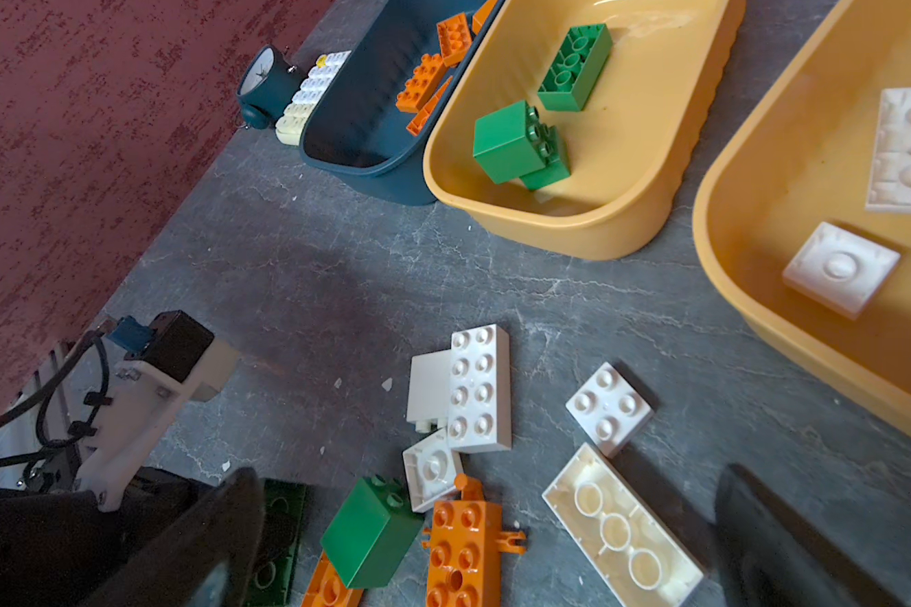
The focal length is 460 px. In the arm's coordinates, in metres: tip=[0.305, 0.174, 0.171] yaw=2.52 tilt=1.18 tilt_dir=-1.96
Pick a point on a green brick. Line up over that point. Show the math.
Green brick: pixel (375, 527)
Going straight down, the gripper lands at: (641, 559)
Error right in the picture ≈ -0.133 m
Error up in the picture ≈ 0.016 m
Picture right, in the arm's axes = (cos(yaw), sin(yaw)) = (cos(2.52), sin(2.52)) = (-0.813, 0.582)
Picture up, in the arm's axes = (-sin(yaw), cos(yaw)) = (-0.582, -0.813)
Move = error right · picture right + error up · picture up = -0.133 · (-0.813, 0.582) + 0.016 · (-0.582, -0.813) = (0.099, -0.090) m
New position = tip + move = (0.305, 0.174) + (0.099, -0.090) = (0.404, 0.084) m
Length of the move = √(0.099² + (-0.090)²) = 0.134 m
Lined up before moving (within 0.02 m)? 0.134 ≥ 0.02, so no
